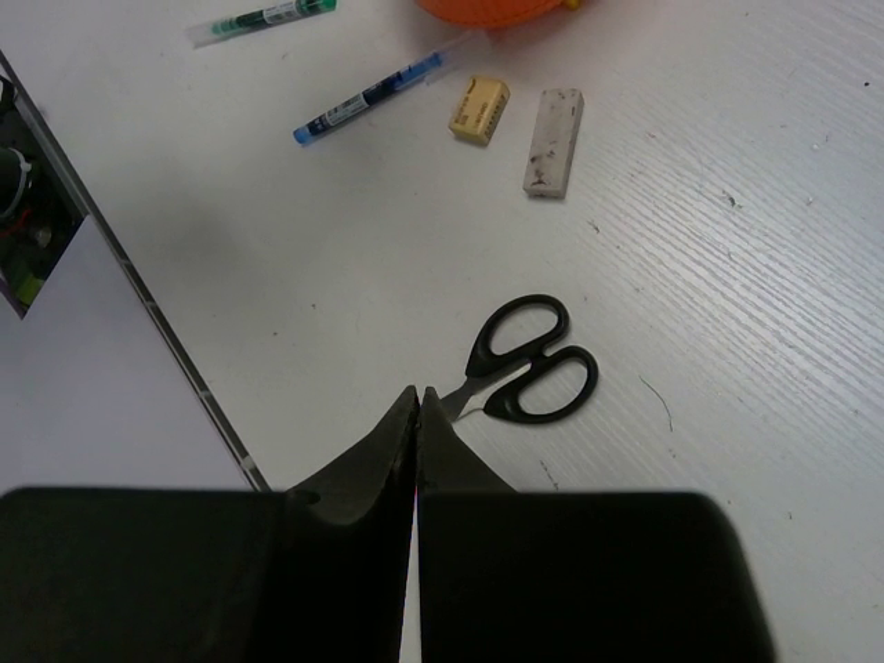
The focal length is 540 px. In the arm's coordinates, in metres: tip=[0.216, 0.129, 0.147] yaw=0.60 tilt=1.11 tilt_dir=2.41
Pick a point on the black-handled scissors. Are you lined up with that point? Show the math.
Black-handled scissors: pixel (525, 357)
Spot straight below the gripper: (544, 414)
Gap right in the picture ≈ -0.008 m
Gap up in the picture ≈ 0.029 m
Picture right, in the arm's axes = (cos(yaw), sin(yaw)) = (cos(0.60), sin(0.60)) = (0.825, 0.565)
Picture up, in the arm's axes = (-sin(yaw), cos(yaw)) = (-0.565, 0.825)
Move = gap right × picture right + gap up × picture up = -0.008 × (0.825, 0.565) + 0.029 × (-0.565, 0.825) = (-0.023, 0.019) m
New position = tip + move = (0.216, 0.129) + (-0.023, 0.019) = (0.193, 0.148) m
Length of the move = √((-0.023)² + 0.019²) = 0.030 m
Lined up (within 0.02 m)? 0.030 ≥ 0.02, so no
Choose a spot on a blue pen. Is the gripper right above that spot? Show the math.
Blue pen: pixel (370, 95)
Spot straight below the gripper: (544, 414)
Gap right in the picture ≈ -0.103 m
Gap up in the picture ≈ 0.197 m
Picture right, in the arm's axes = (cos(yaw), sin(yaw)) = (cos(0.60), sin(0.60)) = (0.825, 0.565)
Picture up, in the arm's axes = (-sin(yaw), cos(yaw)) = (-0.565, 0.825)
Move = gap right × picture right + gap up × picture up = -0.103 × (0.825, 0.565) + 0.197 × (-0.565, 0.825) = (-0.196, 0.104) m
New position = tip + move = (0.216, 0.129) + (-0.196, 0.104) = (0.020, 0.233) m
Length of the move = √((-0.196)² + 0.104²) = 0.222 m
Lined up (within 0.02 m)? 0.222 ≥ 0.02, so no
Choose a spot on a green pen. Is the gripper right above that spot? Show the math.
Green pen: pixel (263, 20)
Spot straight below the gripper: (544, 414)
Gap right in the picture ≈ -0.199 m
Gap up in the picture ≈ 0.284 m
Picture right, in the arm's axes = (cos(yaw), sin(yaw)) = (cos(0.60), sin(0.60)) = (0.825, 0.565)
Picture up, in the arm's axes = (-sin(yaw), cos(yaw)) = (-0.565, 0.825)
Move = gap right × picture right + gap up × picture up = -0.199 × (0.825, 0.565) + 0.284 × (-0.565, 0.825) = (-0.325, 0.122) m
New position = tip + move = (0.216, 0.129) + (-0.325, 0.122) = (-0.109, 0.251) m
Length of the move = √((-0.325)² + 0.122²) = 0.347 m
Lined up (within 0.02 m)? 0.347 ≥ 0.02, so no
